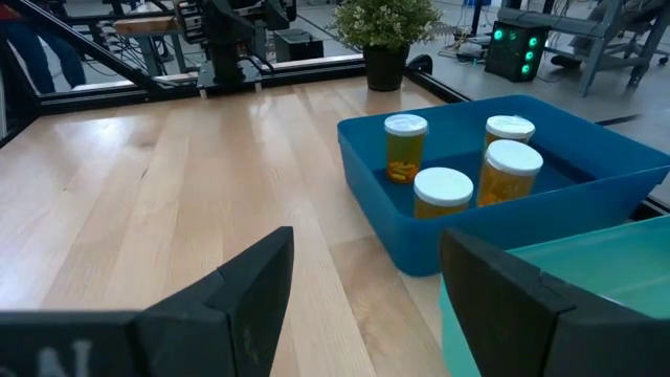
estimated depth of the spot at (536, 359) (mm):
63
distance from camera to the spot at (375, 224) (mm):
305
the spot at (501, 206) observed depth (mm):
238
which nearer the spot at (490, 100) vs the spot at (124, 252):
spot at (124, 252)
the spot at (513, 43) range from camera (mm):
2615
